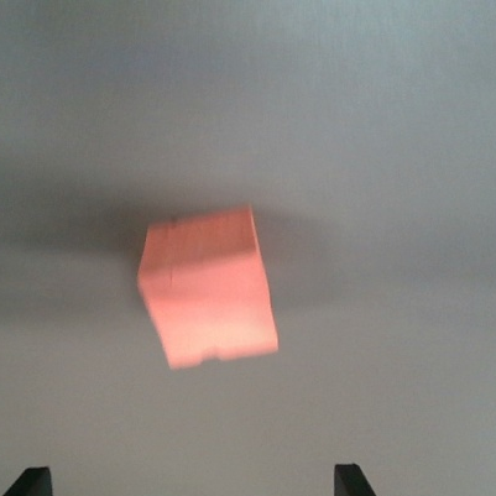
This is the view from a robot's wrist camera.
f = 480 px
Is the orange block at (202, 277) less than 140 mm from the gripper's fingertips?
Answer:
yes
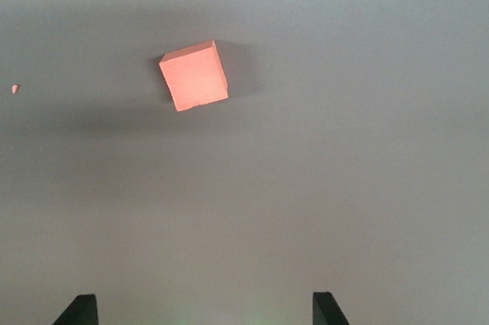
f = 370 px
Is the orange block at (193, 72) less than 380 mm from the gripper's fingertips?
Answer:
yes
